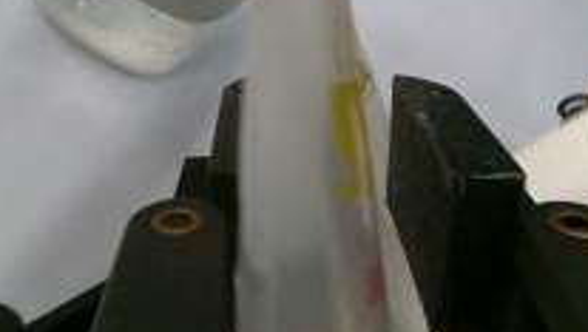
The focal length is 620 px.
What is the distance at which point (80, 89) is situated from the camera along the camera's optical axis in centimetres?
25.0

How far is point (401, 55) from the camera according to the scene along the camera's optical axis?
331 mm

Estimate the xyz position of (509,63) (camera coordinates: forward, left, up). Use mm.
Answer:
(368, -129, 62)

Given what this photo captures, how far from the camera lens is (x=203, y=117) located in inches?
10.74

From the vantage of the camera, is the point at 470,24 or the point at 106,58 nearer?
the point at 106,58

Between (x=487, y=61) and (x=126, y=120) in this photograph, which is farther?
(x=487, y=61)

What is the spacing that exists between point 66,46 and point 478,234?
21.8 cm

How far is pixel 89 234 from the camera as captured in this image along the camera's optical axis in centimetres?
24.2

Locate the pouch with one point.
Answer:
(299, 205)

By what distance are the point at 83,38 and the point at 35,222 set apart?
0.248ft

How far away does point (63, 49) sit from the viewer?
0.249 m

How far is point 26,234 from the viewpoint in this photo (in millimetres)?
232

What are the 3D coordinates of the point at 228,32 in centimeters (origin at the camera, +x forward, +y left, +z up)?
(28.6, 3.1, 6.3)

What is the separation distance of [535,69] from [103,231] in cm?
27.3

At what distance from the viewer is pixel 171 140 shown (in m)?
0.264

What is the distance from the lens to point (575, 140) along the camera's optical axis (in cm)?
11.6

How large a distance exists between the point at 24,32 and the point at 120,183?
0.073 meters
